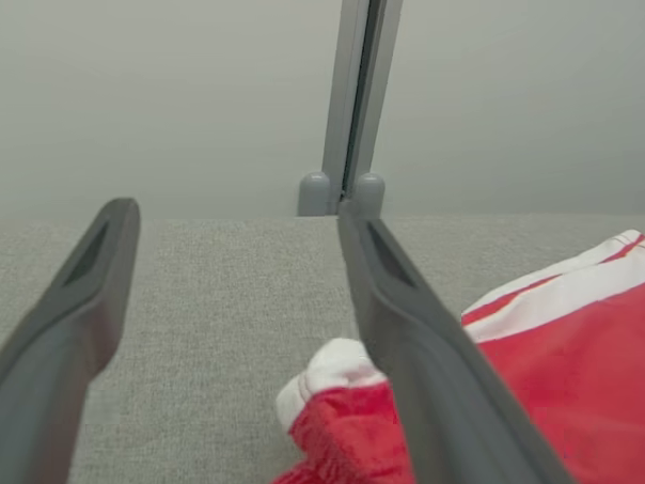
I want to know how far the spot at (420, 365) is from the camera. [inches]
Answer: approximately 3.0 in
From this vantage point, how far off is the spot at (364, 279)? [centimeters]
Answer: approximately 8.9 cm
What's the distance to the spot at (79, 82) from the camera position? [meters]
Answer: approximately 0.534 m
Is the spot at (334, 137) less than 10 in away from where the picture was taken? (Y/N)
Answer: N
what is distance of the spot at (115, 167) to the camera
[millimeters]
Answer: approximately 603 mm
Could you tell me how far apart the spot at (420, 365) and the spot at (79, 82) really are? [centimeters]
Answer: approximately 57.2 cm
